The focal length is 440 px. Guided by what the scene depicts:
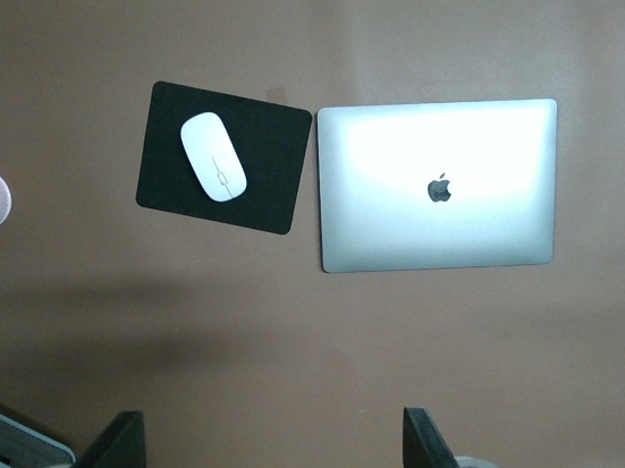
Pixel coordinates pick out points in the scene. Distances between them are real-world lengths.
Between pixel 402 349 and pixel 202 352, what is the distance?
0.894 feet

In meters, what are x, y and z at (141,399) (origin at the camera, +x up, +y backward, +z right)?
(-0.231, -0.596, -0.239)

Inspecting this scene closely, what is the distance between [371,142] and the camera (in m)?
0.56

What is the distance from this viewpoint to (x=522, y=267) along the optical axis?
58.6cm

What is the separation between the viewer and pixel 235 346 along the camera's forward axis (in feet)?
1.94

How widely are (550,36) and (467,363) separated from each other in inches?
17.05

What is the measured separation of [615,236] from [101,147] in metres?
0.68

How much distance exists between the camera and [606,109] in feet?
1.86

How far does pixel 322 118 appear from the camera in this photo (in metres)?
0.56

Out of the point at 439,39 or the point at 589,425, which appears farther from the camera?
the point at 589,425

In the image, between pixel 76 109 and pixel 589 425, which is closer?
pixel 76 109

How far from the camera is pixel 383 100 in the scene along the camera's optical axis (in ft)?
1.85

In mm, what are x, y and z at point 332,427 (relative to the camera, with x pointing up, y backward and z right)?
(-272, -603, 28)

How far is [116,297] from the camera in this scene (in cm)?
58.3

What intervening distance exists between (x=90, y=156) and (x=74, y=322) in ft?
0.74

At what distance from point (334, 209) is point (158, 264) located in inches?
9.62

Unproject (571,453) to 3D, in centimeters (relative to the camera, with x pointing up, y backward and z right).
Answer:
(-31.1, -60.9, 36.5)

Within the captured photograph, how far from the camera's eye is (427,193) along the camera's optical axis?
571mm

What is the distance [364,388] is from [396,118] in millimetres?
362

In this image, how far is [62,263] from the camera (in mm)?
579
